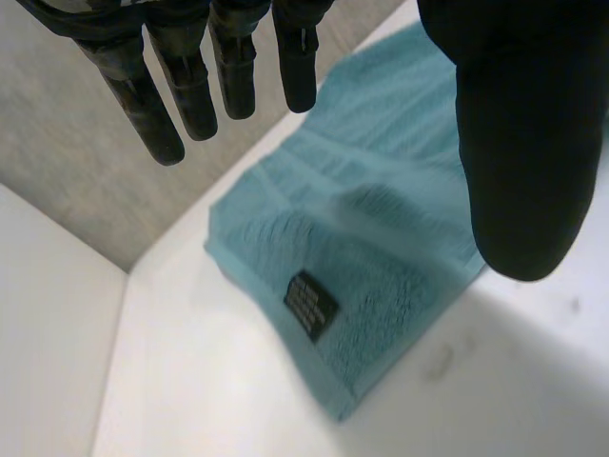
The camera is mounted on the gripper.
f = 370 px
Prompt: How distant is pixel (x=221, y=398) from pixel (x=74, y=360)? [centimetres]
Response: 24.0 centimetres

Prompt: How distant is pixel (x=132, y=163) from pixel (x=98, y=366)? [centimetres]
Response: 33.9 centimetres

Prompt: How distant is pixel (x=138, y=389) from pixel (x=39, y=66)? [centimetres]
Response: 49.1 centimetres

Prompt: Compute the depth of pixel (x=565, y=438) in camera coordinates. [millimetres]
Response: 113 millimetres

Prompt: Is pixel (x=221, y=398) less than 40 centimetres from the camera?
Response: yep

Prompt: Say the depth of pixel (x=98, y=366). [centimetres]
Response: 40.8 centimetres

